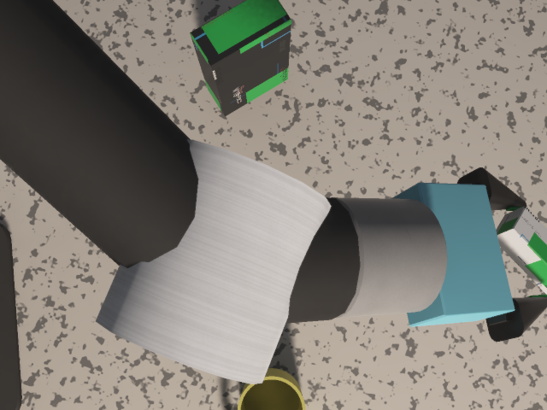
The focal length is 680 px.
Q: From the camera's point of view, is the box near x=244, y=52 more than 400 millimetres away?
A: yes
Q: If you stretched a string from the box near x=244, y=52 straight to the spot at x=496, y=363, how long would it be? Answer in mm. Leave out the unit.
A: 431
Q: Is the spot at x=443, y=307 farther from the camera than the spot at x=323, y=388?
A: no
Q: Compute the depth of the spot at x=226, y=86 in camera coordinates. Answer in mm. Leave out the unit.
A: 684
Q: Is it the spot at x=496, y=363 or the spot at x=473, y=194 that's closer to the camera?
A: spot at x=473, y=194
